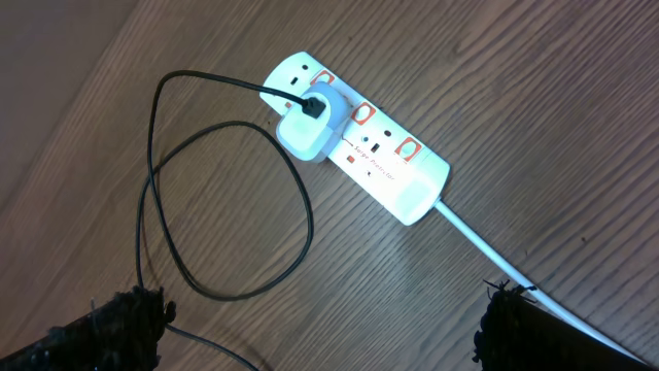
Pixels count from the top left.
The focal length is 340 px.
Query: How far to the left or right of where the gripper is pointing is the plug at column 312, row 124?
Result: For the plug at column 312, row 124: 1.4 centimetres to the left.
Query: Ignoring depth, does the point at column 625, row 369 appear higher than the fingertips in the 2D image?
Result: No.
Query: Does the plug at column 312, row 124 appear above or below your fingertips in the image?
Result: In the image, the plug at column 312, row 124 is above the fingertips.
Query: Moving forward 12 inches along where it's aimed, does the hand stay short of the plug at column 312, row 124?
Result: no
